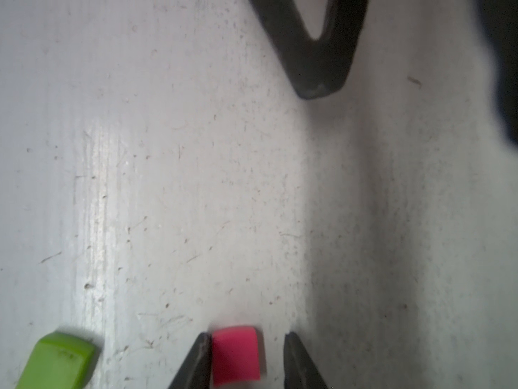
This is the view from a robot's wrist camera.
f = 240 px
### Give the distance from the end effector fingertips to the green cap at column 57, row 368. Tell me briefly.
0.069m, roughly.

